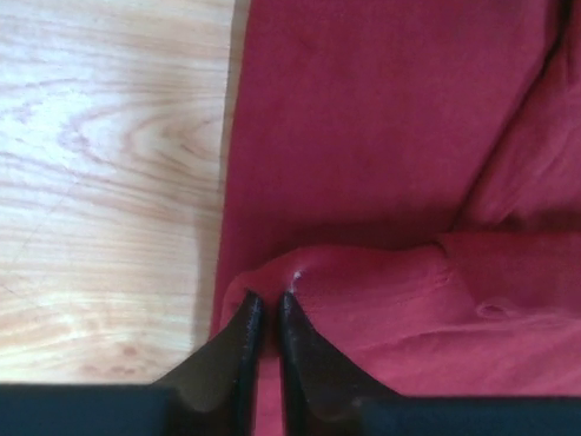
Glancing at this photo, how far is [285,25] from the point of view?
14.4cm

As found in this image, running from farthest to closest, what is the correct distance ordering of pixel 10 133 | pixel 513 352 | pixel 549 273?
pixel 513 352 > pixel 549 273 > pixel 10 133

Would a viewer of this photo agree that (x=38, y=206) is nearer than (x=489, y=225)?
Yes

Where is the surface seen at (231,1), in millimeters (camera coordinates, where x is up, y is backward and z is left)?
(66, -143, 18)

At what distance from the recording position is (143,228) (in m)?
0.168

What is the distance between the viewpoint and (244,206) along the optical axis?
0.552ft

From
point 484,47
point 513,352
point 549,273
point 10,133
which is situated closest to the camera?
point 10,133

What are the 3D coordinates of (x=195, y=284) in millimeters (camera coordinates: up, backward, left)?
(-27, -184, 39)

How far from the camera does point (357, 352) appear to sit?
18.5 cm

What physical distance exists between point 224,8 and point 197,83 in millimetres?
24

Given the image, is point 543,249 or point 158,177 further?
point 543,249

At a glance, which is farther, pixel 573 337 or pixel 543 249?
pixel 573 337

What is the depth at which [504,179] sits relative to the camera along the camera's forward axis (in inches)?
7.31

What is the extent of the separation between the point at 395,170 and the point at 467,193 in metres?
0.037

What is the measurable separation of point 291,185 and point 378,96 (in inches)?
1.69

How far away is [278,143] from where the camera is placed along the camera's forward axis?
0.161 m

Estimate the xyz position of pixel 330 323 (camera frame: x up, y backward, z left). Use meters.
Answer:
(-0.037, -0.159, -0.014)

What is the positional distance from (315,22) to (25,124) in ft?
0.316

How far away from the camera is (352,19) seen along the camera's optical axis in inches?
5.82

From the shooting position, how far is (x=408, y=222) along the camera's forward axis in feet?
0.613

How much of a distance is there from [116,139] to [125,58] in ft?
0.086

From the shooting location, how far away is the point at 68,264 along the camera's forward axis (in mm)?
166

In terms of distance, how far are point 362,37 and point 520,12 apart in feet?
0.183
